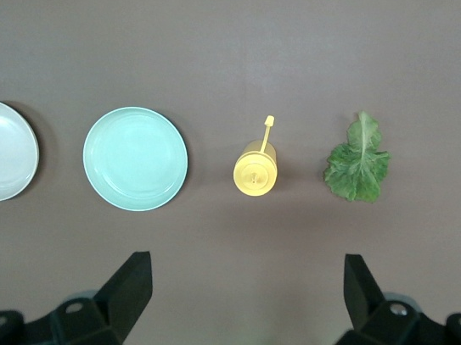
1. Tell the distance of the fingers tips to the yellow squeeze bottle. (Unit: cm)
29.8 cm
